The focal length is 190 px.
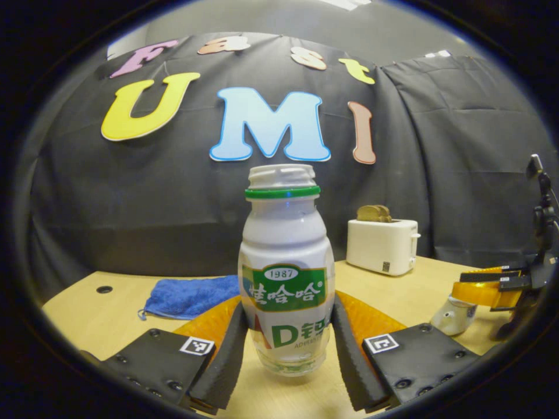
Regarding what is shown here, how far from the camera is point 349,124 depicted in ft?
2.00

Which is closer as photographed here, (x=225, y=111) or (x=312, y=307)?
(x=312, y=307)

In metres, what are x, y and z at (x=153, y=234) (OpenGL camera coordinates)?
(-0.359, -0.077, -0.442)

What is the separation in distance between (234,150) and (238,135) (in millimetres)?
51

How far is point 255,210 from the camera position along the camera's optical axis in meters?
0.09

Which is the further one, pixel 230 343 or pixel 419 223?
pixel 419 223

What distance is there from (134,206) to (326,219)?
0.60m

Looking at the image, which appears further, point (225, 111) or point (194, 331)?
point (225, 111)

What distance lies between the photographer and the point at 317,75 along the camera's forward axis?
1.878ft

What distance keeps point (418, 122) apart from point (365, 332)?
41.55 inches

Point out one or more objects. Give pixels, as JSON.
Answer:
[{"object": "water bottle", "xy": [285, 273]}]

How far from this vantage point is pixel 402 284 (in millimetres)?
359

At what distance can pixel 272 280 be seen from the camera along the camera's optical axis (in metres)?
0.08

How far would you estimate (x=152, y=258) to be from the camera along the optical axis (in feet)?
1.46

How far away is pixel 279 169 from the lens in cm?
8.8

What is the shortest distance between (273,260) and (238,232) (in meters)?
0.43

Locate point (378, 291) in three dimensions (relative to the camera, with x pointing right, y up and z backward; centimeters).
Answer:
(22.5, -21.6, -35.2)

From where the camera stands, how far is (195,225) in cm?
47.0
